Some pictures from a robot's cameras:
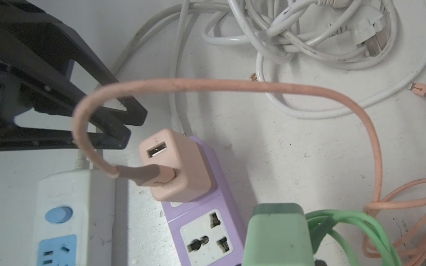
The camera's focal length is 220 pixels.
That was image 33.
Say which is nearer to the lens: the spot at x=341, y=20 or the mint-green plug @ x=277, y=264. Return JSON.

{"answer": "mint-green plug @ x=277, y=264"}

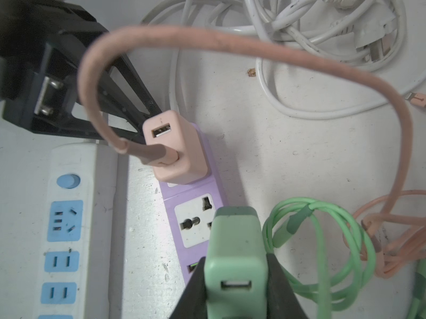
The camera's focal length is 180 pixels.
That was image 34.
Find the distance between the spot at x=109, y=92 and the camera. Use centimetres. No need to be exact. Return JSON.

{"answer_cm": 14}

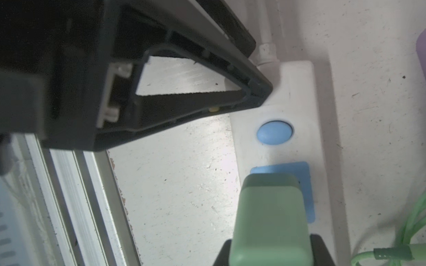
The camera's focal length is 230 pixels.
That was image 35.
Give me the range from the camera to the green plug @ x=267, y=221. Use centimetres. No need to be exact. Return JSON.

{"answer_cm": 8}

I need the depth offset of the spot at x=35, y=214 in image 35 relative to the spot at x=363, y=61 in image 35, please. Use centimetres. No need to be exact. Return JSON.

{"answer_cm": 10}

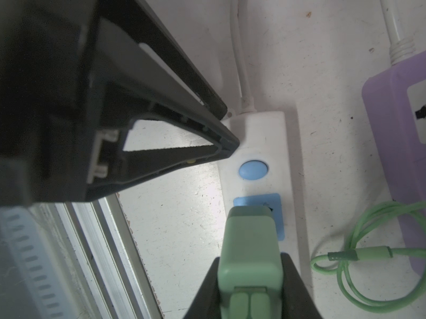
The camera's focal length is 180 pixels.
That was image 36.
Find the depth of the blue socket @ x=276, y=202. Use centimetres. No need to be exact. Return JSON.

{"answer_cm": 11}

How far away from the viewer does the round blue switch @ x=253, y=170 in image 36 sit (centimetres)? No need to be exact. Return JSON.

{"answer_cm": 12}

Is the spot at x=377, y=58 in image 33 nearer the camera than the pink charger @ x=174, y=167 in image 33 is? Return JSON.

{"answer": false}

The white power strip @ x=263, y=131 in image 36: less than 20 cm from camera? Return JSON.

{"answer": true}

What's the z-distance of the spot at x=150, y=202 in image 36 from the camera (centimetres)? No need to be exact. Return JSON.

{"answer_cm": 18}

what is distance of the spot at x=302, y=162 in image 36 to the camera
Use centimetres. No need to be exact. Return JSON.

{"answer_cm": 13}

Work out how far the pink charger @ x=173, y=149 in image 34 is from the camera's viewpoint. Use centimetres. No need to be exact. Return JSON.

{"answer_cm": 11}

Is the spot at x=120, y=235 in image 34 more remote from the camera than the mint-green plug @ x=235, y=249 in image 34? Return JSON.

{"answer": true}

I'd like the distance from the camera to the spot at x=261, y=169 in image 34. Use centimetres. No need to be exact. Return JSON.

{"answer_cm": 17}

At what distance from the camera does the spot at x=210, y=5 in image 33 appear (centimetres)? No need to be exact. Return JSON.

{"answer_cm": 28}

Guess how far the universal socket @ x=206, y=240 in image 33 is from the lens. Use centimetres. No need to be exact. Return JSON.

{"answer_cm": 17}

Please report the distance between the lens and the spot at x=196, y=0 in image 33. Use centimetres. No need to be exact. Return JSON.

{"answer_cm": 30}

